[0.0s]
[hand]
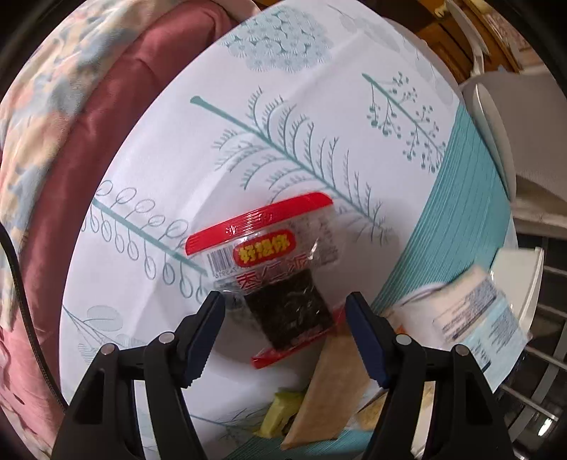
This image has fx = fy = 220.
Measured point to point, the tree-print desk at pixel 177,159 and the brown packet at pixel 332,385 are 18.0 centimeters apart.
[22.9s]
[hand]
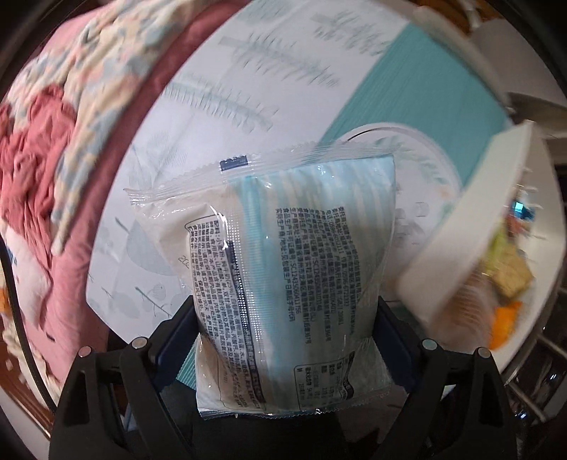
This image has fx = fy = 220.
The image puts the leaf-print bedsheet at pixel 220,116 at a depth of 17.9 centimeters.
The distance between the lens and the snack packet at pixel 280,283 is 8.2 centimeters.
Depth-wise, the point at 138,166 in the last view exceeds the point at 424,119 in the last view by 3.7 centimeters.
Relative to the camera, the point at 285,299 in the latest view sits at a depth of 8.2 centimeters.
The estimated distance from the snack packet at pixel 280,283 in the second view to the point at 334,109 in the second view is 16.7 centimeters.
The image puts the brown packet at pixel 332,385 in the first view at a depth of 12.8 centimeters.
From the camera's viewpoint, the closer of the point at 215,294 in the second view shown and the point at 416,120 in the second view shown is the point at 215,294 in the second view shown.
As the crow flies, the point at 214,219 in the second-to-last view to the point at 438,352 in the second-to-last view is 13.2 centimeters.
